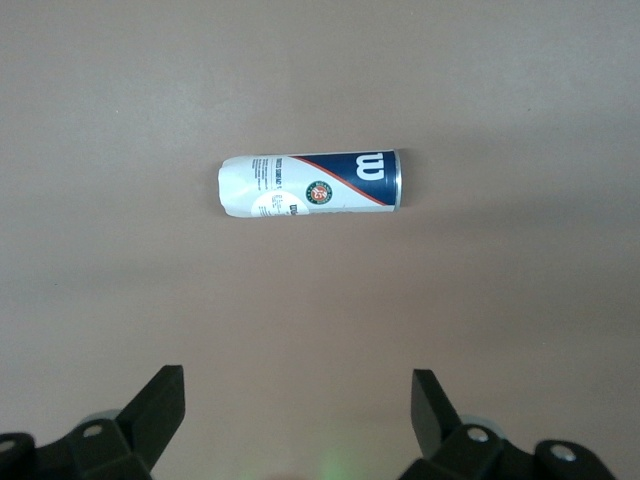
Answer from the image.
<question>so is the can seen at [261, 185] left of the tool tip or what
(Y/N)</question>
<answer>Y</answer>
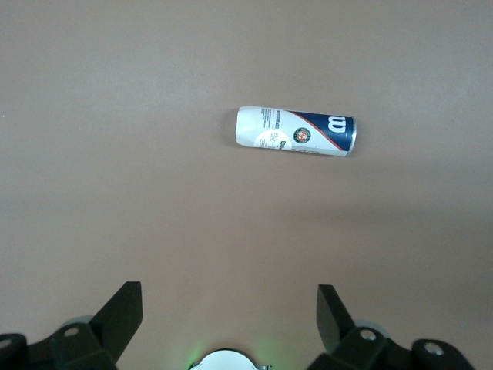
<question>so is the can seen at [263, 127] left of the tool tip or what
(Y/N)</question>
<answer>N</answer>
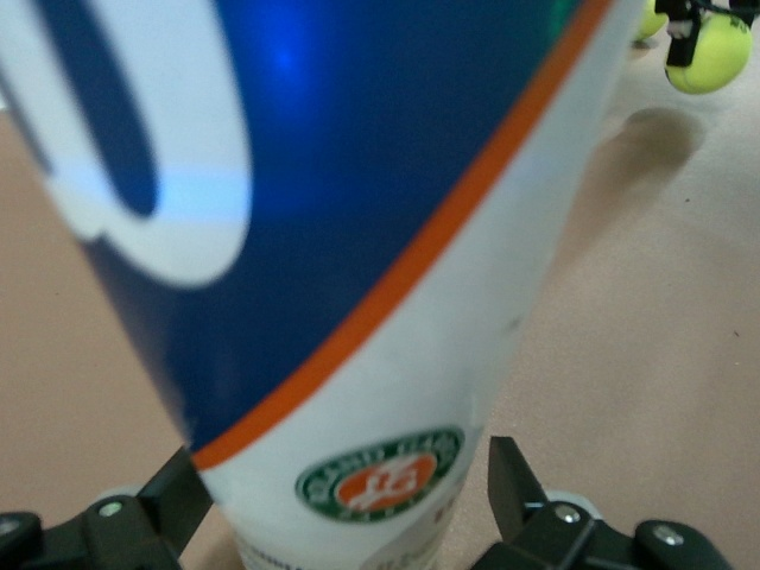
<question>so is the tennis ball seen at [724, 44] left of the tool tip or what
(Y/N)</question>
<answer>N</answer>
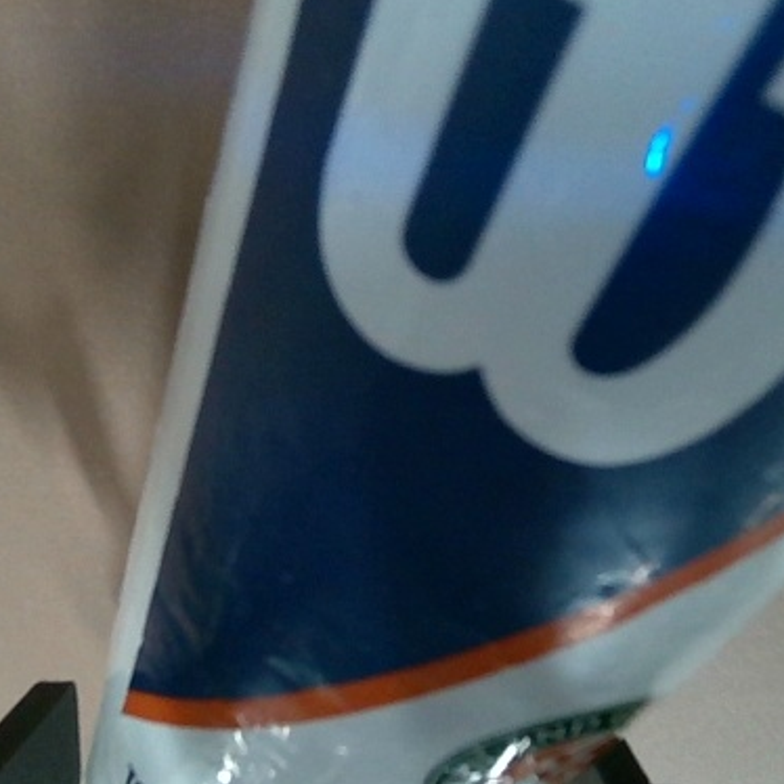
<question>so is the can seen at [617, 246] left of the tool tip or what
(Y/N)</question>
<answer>N</answer>
